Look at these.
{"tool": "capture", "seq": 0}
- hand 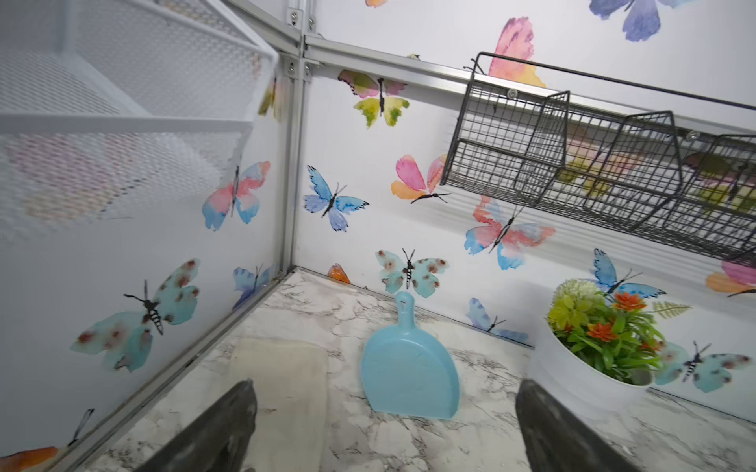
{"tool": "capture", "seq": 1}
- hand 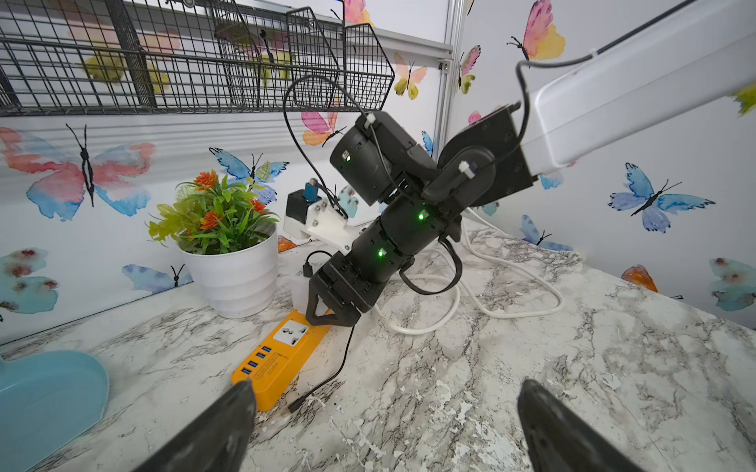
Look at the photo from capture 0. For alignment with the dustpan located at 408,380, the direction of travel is right.
